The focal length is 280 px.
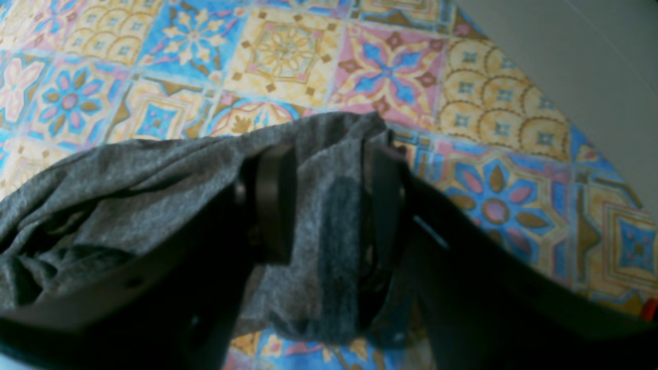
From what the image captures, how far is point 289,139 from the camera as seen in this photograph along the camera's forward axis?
19.8 cm

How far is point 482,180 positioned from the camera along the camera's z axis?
19.4 cm

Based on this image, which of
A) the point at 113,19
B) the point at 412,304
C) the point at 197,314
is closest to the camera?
the point at 197,314

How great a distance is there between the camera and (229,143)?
20.3 cm

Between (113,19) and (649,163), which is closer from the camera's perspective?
(649,163)

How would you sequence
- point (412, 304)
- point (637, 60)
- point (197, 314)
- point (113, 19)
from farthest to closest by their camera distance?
point (113, 19), point (637, 60), point (412, 304), point (197, 314)

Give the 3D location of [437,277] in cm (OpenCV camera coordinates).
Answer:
(2.9, 2.5, 7.5)

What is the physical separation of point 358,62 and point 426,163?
0.330 ft

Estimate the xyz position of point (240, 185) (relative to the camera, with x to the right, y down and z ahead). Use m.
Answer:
(-0.027, 0.000, 0.087)

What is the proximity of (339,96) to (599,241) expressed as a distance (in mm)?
200

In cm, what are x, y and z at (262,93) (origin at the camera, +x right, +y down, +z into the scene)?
(-5.4, -7.5, 23.0)

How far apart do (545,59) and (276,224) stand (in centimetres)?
24.9

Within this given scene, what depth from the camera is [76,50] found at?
0.261 meters

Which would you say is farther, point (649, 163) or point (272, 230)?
point (649, 163)

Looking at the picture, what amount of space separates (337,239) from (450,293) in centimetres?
8.7

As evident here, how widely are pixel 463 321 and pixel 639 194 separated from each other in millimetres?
211

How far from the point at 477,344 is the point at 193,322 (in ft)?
0.212

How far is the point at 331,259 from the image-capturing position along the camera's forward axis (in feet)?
0.501

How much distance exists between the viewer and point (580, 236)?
17.9 cm

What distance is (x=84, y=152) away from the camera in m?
0.214

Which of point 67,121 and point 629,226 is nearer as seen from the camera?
point 629,226

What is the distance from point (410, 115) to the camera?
0.213 m

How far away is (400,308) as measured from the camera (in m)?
0.164
